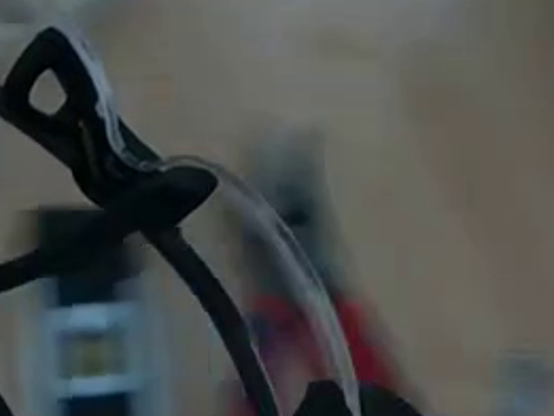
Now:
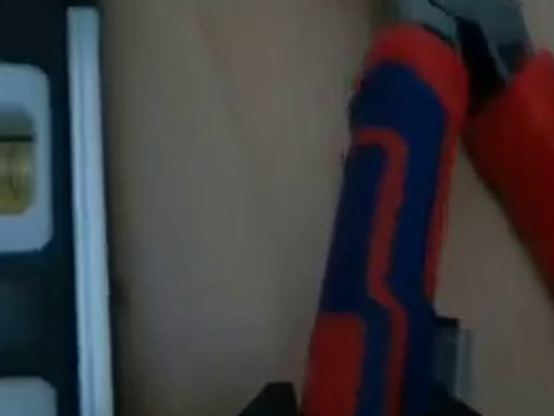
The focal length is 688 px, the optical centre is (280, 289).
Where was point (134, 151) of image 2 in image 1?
[149, 339]
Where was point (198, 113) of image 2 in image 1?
[178, 318]
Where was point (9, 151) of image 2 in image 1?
[99, 346]
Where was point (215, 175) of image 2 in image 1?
[189, 349]
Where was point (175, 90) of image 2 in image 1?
[166, 307]
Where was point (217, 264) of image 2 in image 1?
[194, 393]
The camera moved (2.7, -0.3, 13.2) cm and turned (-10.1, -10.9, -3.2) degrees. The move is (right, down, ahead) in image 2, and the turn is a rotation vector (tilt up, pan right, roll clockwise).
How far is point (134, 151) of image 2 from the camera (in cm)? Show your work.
Same point in image 1: (149, 339)
Lens distortion: small
Corrected for the turn = (149, 339) rotated by (10.1, 10.9, 3.2) degrees = (282, 214)
Parallax in x = 282 - 134 = 148 px
Pixels from centre = 282 - 280 = 2 px
Depth = (focal length · move right - pixels from centre · move ahead) / parallax = (688 · 2.7 - 2 · 13.2) / 148 = (1857.6 - 26.4) / 148 = 1831.2 / 148 = 12.4 cm
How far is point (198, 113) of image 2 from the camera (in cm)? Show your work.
Same point in image 1: (178, 318)
Lens distortion: small
Corrected for the turn = (178, 318) rotated by (10.1, 10.9, 3.2) degrees = (312, 194)
Parallax in x = 312 - 198 = 114 px
Pixels from centre = 312 - 280 = 32 px
Depth = (focal length · move right - pixels from centre · move ahead) / parallax = (688 · 2.7 - 32 · 13.2) / 114 = (1857.6 - 422.4) / 114 = 1435.2 / 114 = 12.6 cm
